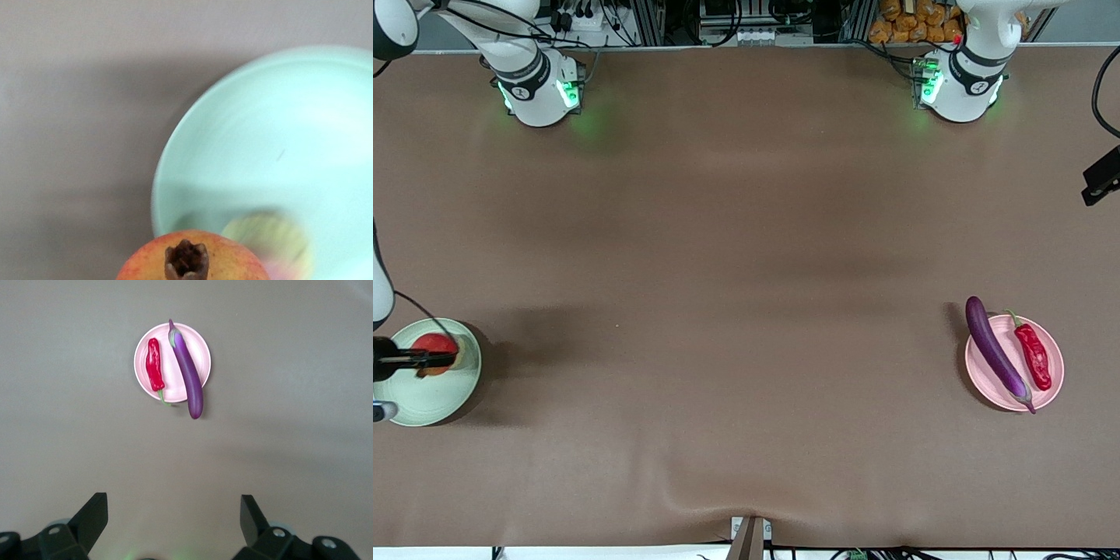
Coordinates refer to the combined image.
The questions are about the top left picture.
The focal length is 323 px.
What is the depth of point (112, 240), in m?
0.28
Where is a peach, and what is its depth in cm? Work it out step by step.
Pixel: (275, 240)
Edges: (244, 215), (311, 274)
Size in the image = √((311 - 244)² + (274 - 215)²) = 89 px
True size ≈ 7.7 cm
Depth = focal length · true size / size in the image = 323 · 7.7 / 89 = 27.9 cm
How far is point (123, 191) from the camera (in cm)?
27.0
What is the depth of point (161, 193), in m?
0.25
